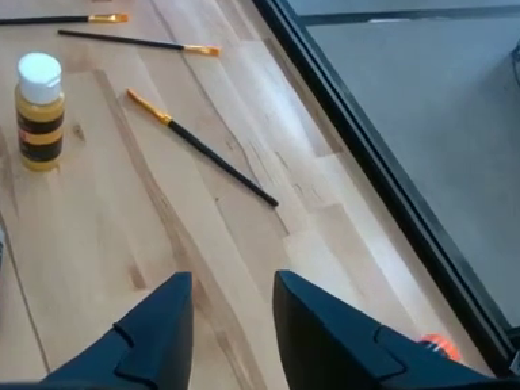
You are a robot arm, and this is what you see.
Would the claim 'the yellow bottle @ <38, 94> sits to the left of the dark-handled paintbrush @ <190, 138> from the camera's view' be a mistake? no
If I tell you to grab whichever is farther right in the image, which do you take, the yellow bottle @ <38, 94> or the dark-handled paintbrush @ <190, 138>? the dark-handled paintbrush
